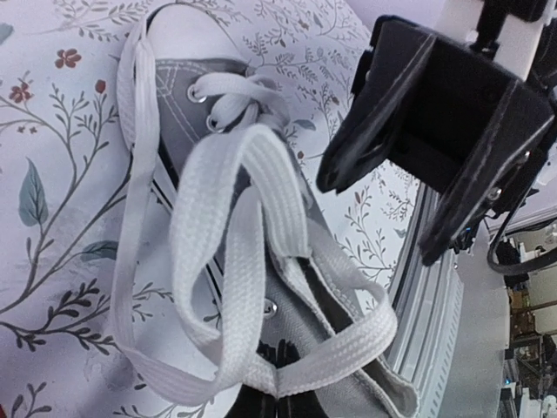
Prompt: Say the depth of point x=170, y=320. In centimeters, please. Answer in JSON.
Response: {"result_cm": 12.6}

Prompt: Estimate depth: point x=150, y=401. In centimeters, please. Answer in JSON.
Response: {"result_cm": 10.5}

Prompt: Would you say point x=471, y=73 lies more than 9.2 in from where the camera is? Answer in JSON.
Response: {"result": false}

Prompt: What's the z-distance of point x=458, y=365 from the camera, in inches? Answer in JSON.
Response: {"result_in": 12.0}

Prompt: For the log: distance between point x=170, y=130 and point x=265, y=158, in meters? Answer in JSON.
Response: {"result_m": 0.056}

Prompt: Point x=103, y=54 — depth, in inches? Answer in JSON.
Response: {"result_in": 5.6}

